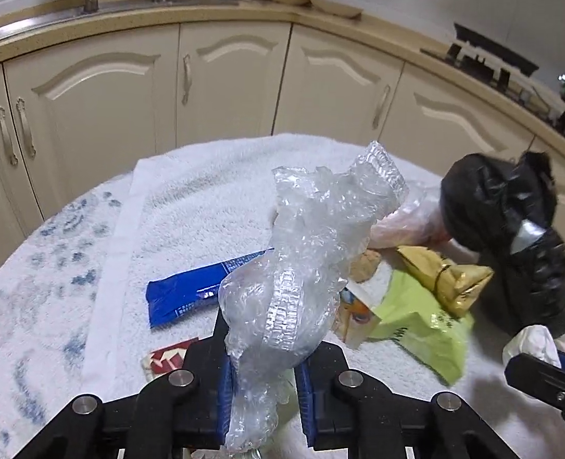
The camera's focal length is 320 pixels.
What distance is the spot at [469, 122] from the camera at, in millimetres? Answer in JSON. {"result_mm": 671}
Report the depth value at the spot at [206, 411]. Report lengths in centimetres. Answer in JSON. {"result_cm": 6.8}
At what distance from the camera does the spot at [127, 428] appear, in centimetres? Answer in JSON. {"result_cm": 6.1}
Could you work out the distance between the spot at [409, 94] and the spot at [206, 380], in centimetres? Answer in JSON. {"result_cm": 82.7}
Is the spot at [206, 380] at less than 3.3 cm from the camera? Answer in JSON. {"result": false}
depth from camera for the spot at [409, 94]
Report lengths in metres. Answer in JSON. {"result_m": 0.738}
